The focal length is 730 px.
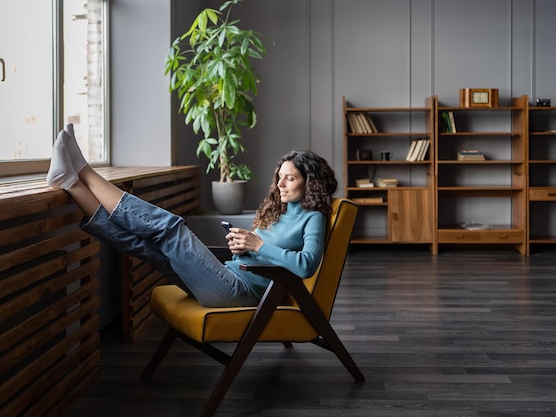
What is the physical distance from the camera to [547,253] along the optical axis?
7324 millimetres

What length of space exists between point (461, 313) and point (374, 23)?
4120 millimetres

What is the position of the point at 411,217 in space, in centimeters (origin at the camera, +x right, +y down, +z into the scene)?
(137, 9, 746)

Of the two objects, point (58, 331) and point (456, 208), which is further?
point (456, 208)

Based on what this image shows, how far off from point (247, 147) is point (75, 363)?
5080 millimetres

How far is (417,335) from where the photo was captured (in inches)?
160

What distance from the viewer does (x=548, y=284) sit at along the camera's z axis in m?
5.61

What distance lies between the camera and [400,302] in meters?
4.97

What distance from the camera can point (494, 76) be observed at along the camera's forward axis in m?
7.74

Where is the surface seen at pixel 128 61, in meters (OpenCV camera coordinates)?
(-1.15, -1.13, 5.59)

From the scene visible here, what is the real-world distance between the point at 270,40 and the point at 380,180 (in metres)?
1.89

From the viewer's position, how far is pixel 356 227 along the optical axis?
7.90 meters

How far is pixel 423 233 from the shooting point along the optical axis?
7.43 metres

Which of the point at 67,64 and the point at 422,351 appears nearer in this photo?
the point at 422,351

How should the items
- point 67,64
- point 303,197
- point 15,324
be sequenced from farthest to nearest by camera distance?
point 67,64
point 303,197
point 15,324

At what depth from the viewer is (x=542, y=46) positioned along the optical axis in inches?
303

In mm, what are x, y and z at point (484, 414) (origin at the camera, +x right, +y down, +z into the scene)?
(807, 805, 2840)

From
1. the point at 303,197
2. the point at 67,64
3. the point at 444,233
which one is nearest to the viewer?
the point at 303,197

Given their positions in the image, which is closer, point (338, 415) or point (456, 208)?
point (338, 415)

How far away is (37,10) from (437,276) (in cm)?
371

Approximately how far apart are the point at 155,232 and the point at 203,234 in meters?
2.52

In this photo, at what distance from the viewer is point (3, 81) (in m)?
3.53

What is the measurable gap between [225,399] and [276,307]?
48 centimetres
